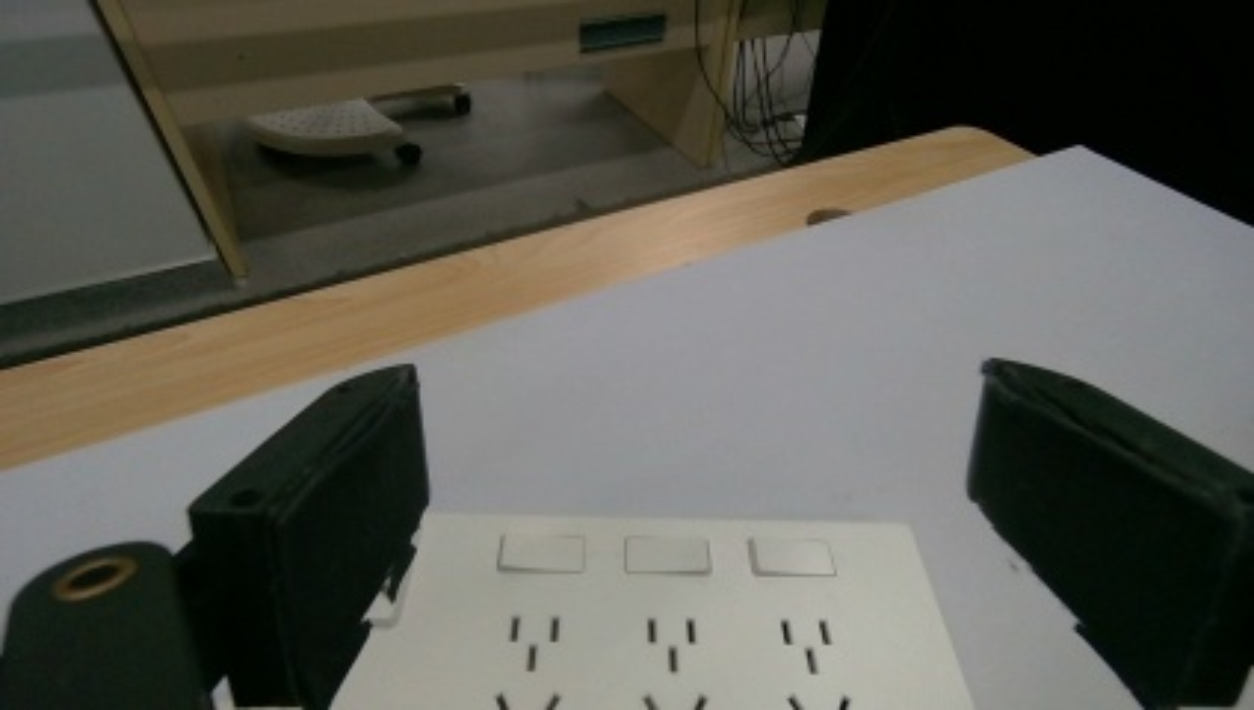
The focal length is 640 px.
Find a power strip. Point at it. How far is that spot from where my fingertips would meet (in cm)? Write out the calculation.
Where the fingertips would meet: at (682, 397), depth ~ 11.4 cm
Power strip: at (572, 613), depth ~ 21.0 cm
Forward = object depth - fingertip depth = 21.0 - 11.4 = 9.6 cm
Right of the fingertips ~ -2.8 cm
Down from the fingertips ~ 7.7 cm
Straight-line distance = sqrt(forward**2 + right**2 + down**2) = sqrt(9.6**2 + (-2.8)**2 + 7.7**2) = 12.6 cm
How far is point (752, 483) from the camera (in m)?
0.28
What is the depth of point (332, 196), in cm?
154.2
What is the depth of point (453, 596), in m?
0.21
